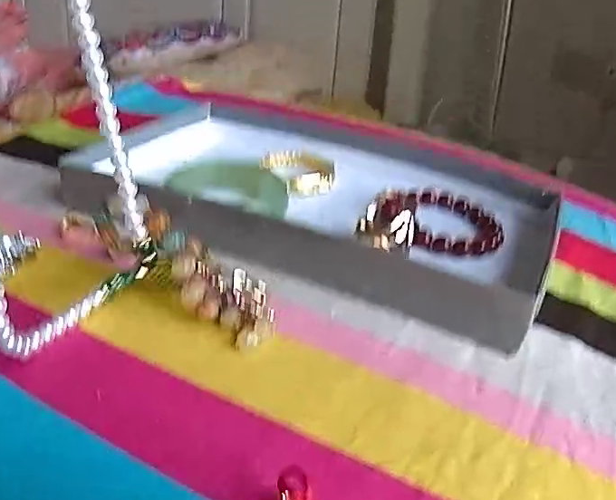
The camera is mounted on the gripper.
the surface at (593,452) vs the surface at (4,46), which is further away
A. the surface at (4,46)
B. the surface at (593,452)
A
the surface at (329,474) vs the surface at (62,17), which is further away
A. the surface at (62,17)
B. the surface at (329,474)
A
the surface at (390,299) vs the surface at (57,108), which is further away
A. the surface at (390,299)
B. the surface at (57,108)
B
